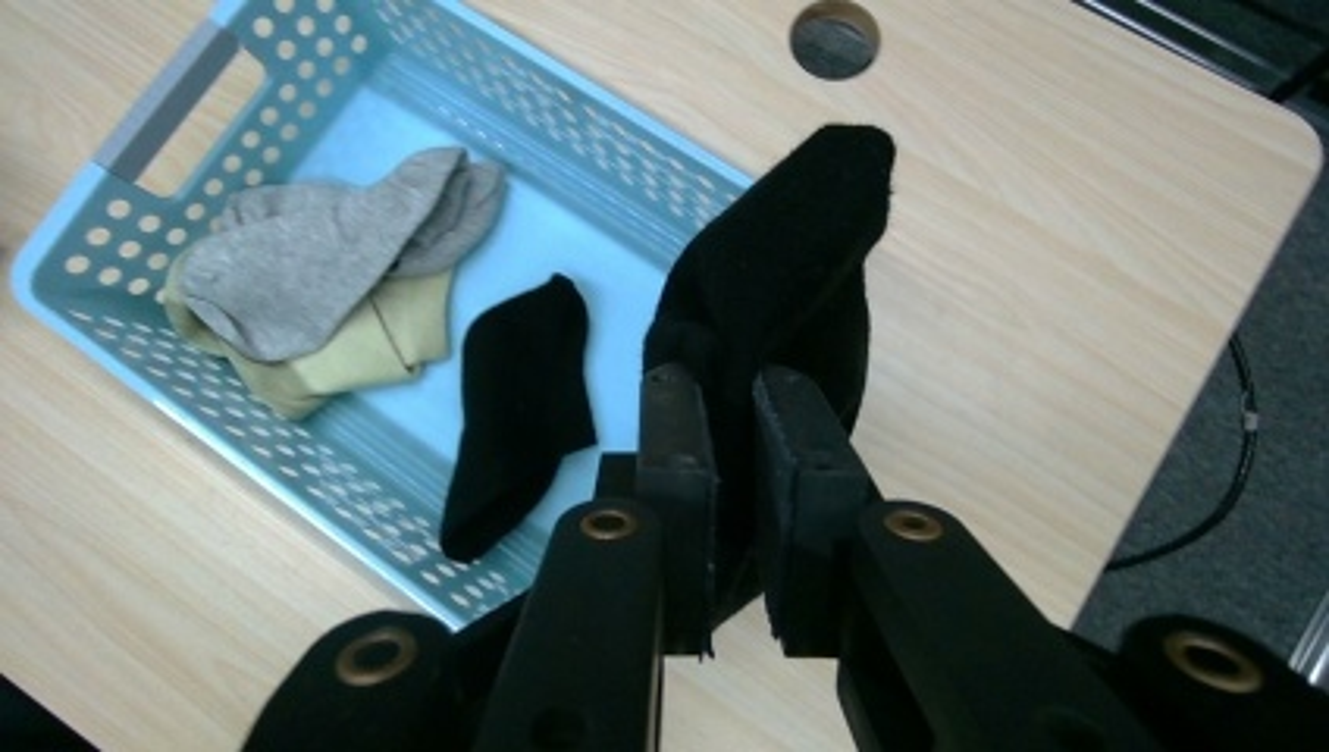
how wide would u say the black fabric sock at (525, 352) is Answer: My estimate is 0.061 m.
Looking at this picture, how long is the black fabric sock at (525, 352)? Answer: Around 0.115 m long.
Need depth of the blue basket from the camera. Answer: Looks like 0.373 m.
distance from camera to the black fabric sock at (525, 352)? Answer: Roughly 0.324 m.
